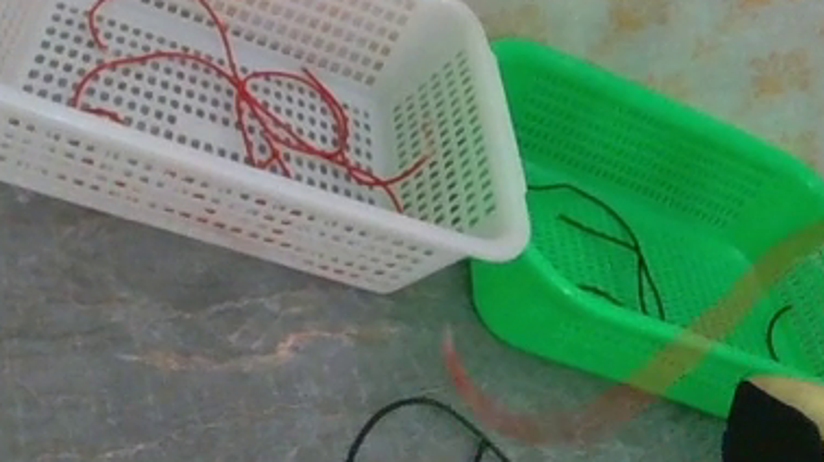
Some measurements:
The side offset from the fingertips to the white basket located at (495,234) works out to ten centimetres right.
The approach depth from the fingertips to the white basket located at (495,234) is about thirty-four centimetres.
